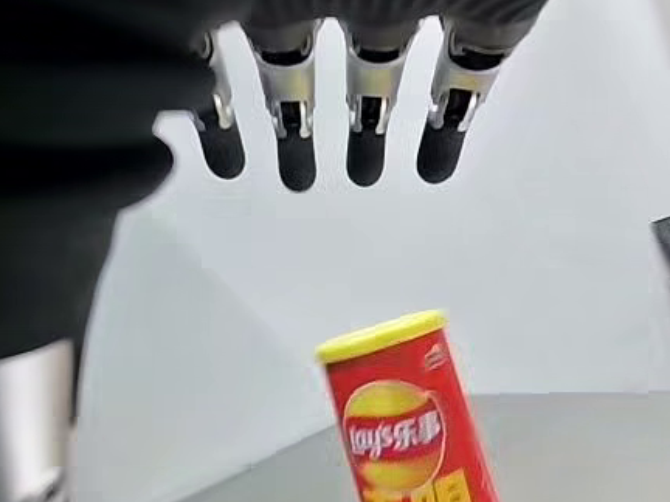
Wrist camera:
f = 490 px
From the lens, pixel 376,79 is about 15 centimeters away.
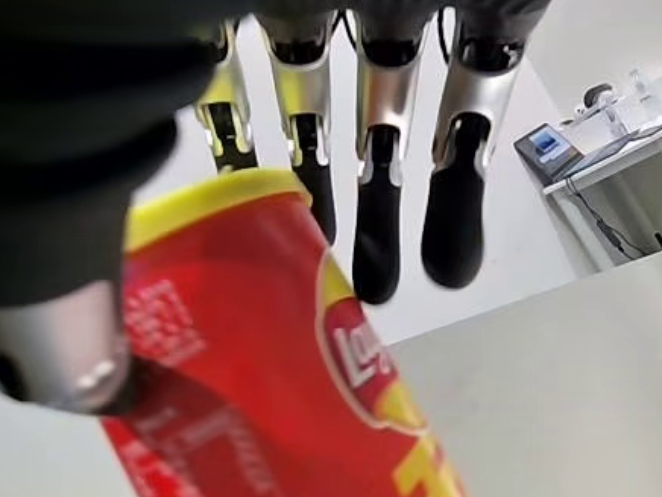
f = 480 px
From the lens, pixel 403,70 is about 13 centimeters away.
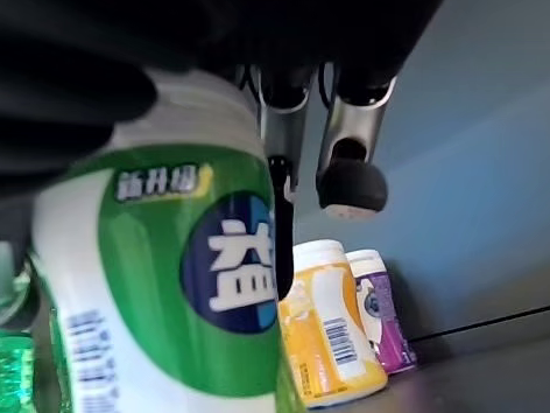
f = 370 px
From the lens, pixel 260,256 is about 8 centimeters away.
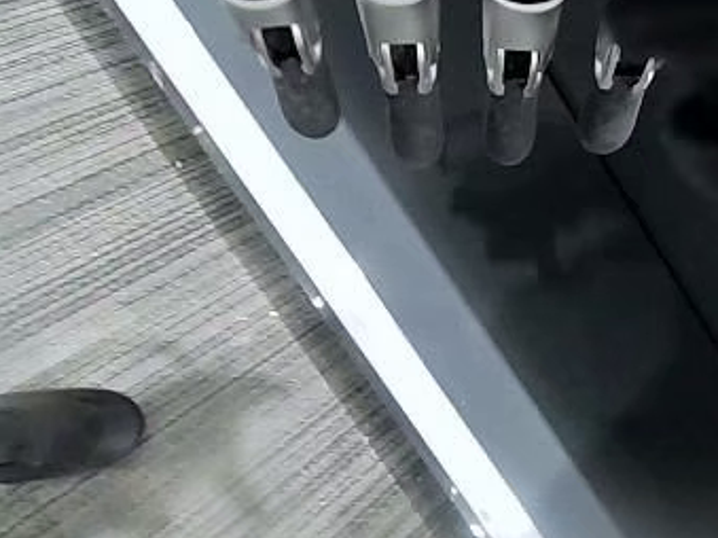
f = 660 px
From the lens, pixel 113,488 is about 53 centimeters away.
